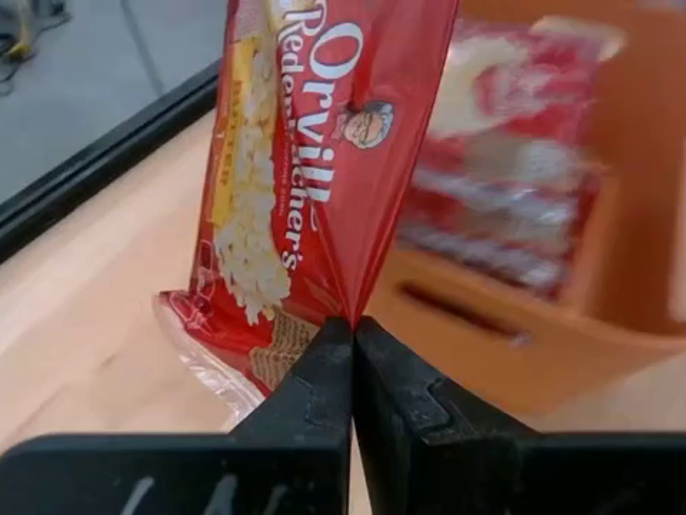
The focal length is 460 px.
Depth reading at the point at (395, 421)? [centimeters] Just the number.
6.8

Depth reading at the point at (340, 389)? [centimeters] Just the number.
7.0

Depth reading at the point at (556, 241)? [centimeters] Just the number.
19.8

